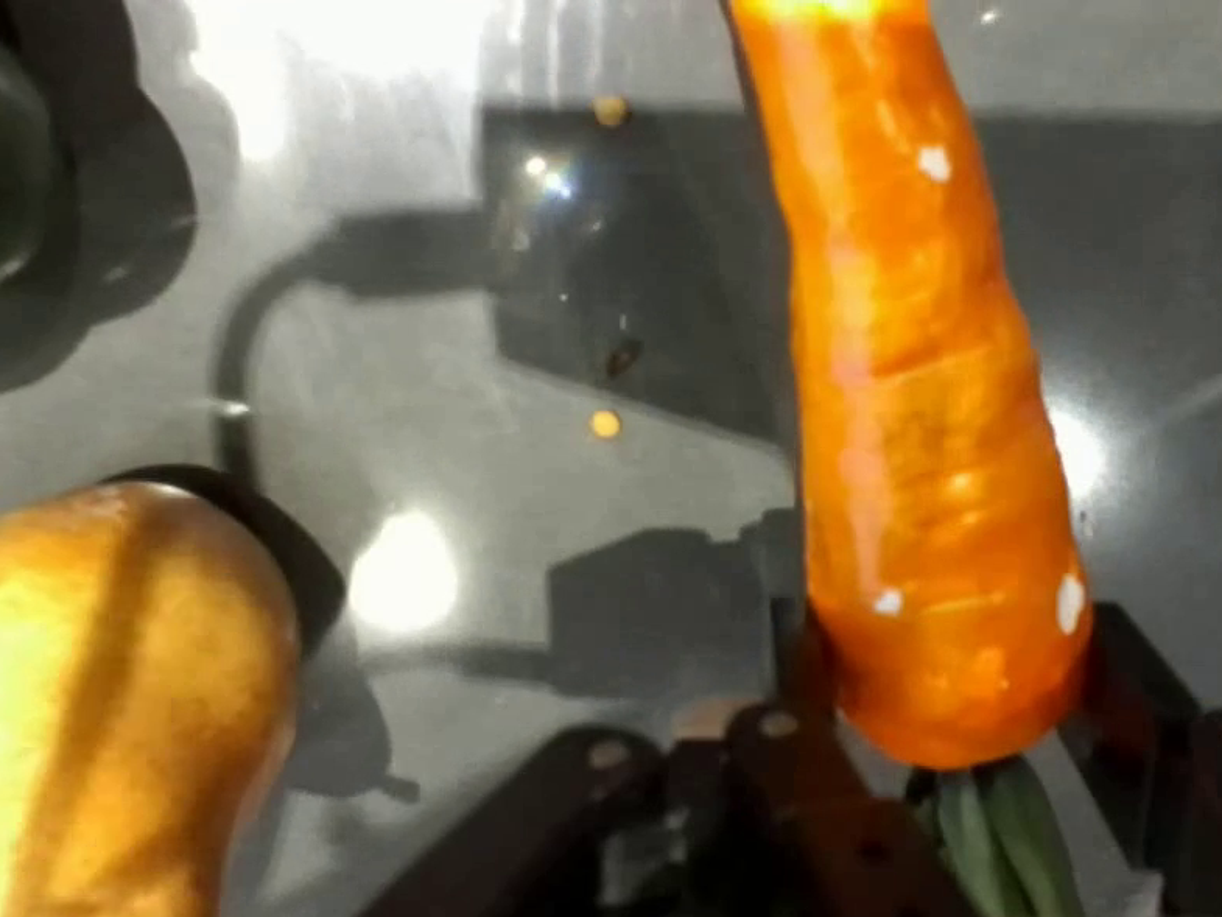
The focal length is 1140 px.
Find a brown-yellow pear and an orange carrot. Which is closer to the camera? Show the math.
Brown-yellow pear: pixel (83, 763), depth ≈ 16.1 cm
Orange carrot: pixel (908, 358), depth ≈ 14.1 cm
Compare the depths: 14.1 < 16.1
Closer: orange carrot
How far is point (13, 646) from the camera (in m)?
0.167
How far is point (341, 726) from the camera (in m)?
0.242
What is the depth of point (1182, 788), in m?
0.130
